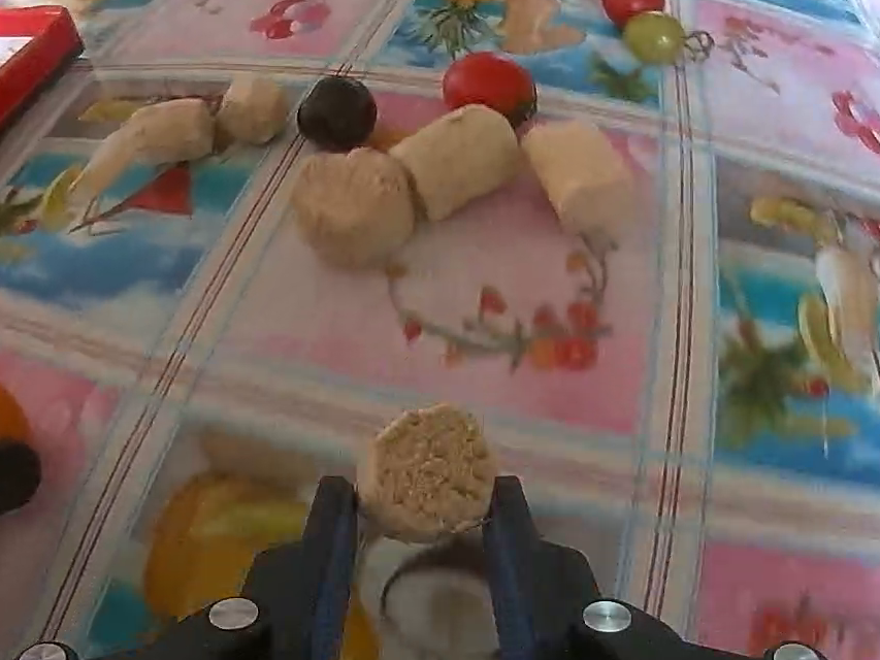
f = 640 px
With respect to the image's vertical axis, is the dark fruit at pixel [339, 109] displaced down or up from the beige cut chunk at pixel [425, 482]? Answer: Up
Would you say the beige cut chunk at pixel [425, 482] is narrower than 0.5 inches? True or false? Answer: False
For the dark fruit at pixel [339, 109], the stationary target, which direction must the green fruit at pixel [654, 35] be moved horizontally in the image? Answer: Left
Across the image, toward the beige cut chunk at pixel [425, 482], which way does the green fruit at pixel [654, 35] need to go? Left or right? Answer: Left
